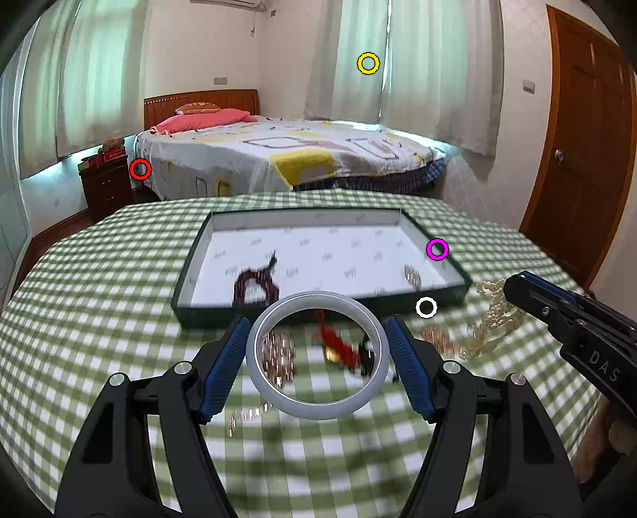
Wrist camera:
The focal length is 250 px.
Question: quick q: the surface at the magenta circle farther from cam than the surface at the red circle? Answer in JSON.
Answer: {"estimate": false}

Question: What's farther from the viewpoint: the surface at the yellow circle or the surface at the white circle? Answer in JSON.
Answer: {"estimate": "surface at the yellow circle"}

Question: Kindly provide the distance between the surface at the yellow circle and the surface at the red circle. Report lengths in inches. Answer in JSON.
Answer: {"estimate_in": 78.8}

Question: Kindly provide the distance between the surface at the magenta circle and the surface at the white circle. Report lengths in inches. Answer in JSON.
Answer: {"estimate_in": 4.2}

